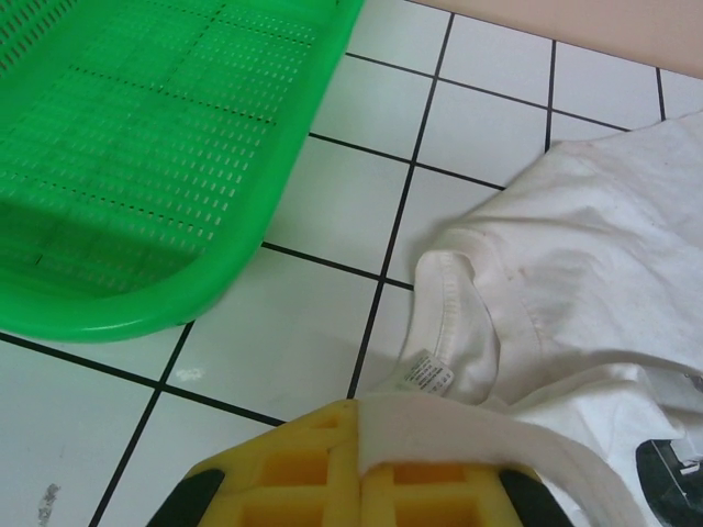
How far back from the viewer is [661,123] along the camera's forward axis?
1.211 ft

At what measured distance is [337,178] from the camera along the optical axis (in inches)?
12.11

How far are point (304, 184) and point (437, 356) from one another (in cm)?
14.5

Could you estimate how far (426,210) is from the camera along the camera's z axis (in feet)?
0.99

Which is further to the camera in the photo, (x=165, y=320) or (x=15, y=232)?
(x=15, y=232)

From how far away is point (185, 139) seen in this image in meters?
0.30

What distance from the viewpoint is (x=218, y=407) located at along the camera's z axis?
229 mm

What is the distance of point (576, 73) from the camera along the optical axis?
0.39 meters

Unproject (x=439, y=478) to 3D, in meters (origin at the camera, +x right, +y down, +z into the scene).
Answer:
(0.015, 0.035, 0.072)

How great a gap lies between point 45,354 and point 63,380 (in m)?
0.02

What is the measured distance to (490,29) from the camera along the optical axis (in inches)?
16.04

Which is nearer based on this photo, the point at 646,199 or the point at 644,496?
the point at 644,496

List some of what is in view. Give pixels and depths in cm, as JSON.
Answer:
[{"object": "crumpled t-shirt", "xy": [593, 247], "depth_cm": 30.2}, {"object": "small white tag", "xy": [426, 376], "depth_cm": 24.7}]

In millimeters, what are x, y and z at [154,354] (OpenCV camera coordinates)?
(-108, 49, 238)

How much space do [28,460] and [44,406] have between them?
0.082 ft

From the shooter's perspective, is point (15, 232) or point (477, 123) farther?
point (477, 123)

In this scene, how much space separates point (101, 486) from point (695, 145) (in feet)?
1.59

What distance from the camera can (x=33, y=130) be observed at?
0.29 m
